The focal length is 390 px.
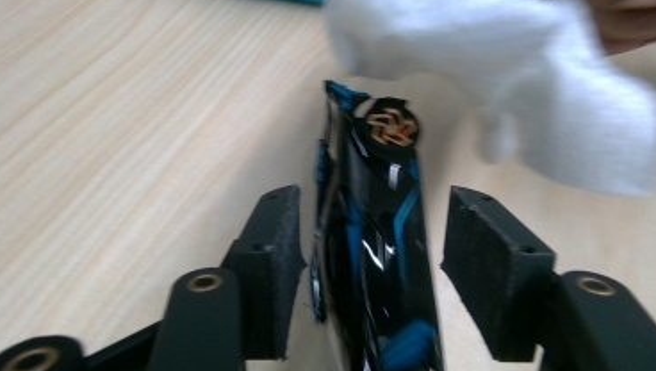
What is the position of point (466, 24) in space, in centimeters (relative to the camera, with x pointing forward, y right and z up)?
(10.0, 3.6, 4.2)

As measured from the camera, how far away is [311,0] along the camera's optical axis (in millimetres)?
261

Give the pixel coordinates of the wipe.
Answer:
[498,75]

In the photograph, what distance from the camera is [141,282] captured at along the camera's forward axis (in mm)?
167

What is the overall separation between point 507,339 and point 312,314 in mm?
101

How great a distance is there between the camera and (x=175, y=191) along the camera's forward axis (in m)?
0.19

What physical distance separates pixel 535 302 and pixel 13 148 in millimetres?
232

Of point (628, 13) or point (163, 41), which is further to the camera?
point (163, 41)

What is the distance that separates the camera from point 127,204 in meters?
0.18

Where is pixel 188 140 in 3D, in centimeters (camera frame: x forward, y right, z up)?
(20.4, -7.3, 2.4)

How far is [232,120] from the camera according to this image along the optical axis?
0.21m

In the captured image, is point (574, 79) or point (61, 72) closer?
point (574, 79)

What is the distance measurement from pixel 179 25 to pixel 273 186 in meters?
0.13

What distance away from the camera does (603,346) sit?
4.9 centimetres

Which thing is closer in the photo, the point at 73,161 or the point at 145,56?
the point at 73,161

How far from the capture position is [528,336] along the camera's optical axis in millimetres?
68

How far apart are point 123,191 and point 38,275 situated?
48mm

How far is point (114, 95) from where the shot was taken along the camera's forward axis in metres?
0.21
